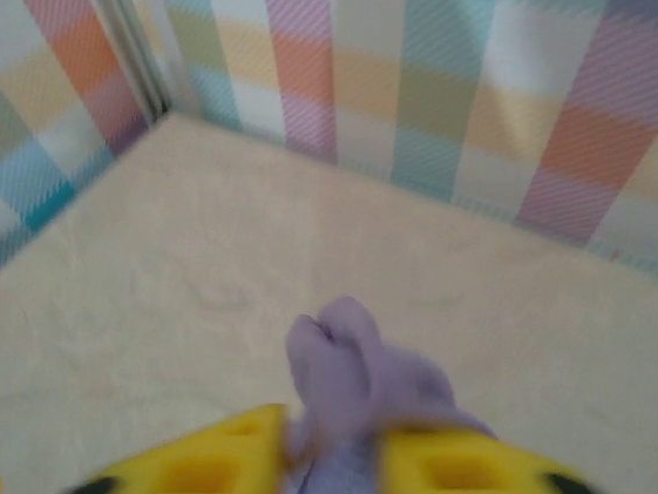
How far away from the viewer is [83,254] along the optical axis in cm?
59.2

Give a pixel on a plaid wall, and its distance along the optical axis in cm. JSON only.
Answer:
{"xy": [420, 88], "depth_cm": 52.8}

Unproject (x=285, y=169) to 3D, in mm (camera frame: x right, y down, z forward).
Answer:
(-62, -111, 661)

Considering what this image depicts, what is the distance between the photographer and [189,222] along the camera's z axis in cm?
61.2

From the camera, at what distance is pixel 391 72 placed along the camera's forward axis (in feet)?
1.744

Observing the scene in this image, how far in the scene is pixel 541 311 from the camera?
0.507 metres

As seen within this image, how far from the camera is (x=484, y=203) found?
0.606m

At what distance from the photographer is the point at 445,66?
1.615ft

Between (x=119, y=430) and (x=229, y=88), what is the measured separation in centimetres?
48.7

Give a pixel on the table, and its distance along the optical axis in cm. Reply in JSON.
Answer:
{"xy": [162, 264], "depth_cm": 57.5}

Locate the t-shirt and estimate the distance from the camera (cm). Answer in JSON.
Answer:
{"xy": [344, 370], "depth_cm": 9.4}

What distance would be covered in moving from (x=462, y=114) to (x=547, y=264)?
20.1 centimetres

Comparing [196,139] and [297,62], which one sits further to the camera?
[196,139]

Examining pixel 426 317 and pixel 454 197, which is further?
pixel 454 197

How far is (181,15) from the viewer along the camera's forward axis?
2.064ft

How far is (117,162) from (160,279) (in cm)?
24.1

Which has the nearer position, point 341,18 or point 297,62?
point 341,18

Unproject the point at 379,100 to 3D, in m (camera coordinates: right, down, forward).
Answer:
(0.062, -0.180, 0.568)

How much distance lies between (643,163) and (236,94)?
52.8 cm

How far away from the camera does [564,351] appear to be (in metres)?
0.480
